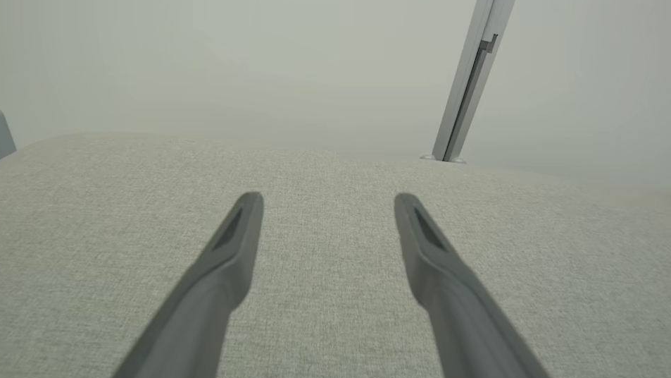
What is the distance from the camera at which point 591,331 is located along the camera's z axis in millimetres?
233

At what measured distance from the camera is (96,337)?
195 millimetres

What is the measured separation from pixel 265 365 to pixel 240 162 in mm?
248

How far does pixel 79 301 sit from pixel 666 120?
1.024m

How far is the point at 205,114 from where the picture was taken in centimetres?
73.8

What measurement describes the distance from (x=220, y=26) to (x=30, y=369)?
2.032ft

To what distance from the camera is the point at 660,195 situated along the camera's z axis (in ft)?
1.490

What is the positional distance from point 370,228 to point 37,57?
810 mm

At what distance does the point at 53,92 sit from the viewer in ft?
2.375

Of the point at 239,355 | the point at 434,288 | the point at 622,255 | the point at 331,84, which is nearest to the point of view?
the point at 434,288

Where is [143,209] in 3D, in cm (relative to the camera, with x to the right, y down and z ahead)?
(-16.4, 1.8, 29.6)

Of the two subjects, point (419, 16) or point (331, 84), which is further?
point (331, 84)

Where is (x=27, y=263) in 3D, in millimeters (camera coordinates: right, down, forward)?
(-213, 52, 234)

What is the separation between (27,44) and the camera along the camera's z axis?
2.204 feet

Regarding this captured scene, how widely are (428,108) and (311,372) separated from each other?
2.032 feet

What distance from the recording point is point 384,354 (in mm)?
204

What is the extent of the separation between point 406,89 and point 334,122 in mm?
163

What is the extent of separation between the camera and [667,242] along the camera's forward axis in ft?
1.106

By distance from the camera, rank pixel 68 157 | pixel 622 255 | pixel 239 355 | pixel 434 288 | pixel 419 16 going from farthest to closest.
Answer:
pixel 419 16 > pixel 68 157 > pixel 622 255 > pixel 239 355 > pixel 434 288

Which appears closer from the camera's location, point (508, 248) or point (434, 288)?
point (434, 288)

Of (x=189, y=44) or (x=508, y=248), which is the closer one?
(x=508, y=248)

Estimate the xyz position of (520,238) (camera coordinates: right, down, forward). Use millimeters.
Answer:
(168, 45, 312)

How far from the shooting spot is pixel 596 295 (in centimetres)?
26.1
